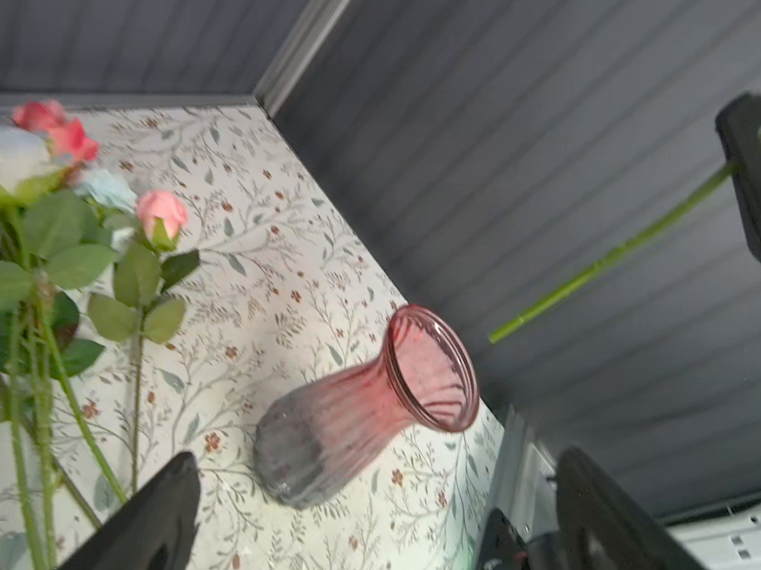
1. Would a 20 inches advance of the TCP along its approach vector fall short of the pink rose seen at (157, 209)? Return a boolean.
False
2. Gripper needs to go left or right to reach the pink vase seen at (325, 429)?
left
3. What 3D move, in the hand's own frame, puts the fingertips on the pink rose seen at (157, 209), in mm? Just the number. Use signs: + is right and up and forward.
(-229, -85, 347)
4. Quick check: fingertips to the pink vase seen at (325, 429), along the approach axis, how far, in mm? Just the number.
182
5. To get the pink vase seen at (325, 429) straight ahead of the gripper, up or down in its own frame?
down
